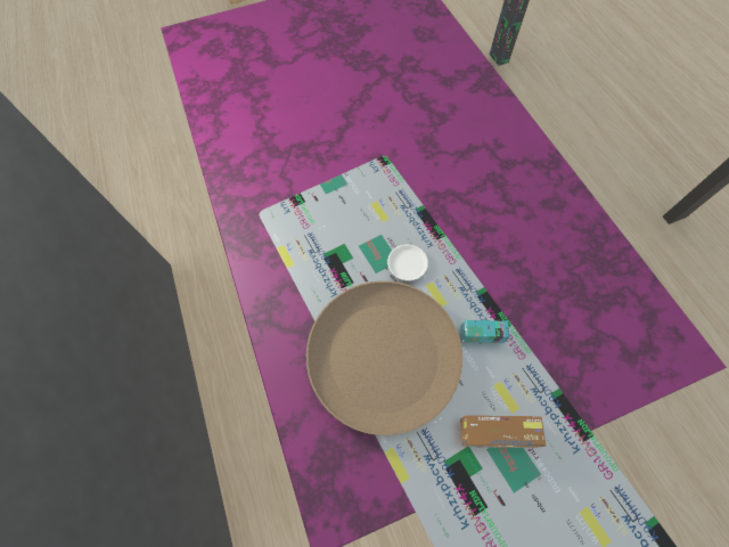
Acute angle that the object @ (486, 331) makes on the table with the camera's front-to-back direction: 86°
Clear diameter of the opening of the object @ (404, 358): 19.4 centimetres
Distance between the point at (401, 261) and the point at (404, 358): 14.4 centimetres
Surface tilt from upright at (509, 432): 90°
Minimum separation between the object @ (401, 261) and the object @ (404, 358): 1.7 centimetres
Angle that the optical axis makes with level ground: 65°
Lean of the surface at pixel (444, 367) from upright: 63°
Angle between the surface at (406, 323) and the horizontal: 0°
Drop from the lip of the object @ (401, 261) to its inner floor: 0.8 centimetres
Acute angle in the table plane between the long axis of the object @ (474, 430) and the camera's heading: 87°
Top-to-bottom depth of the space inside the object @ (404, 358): 2.1 centimetres
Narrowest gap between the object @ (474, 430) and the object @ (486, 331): 9.7 centimetres
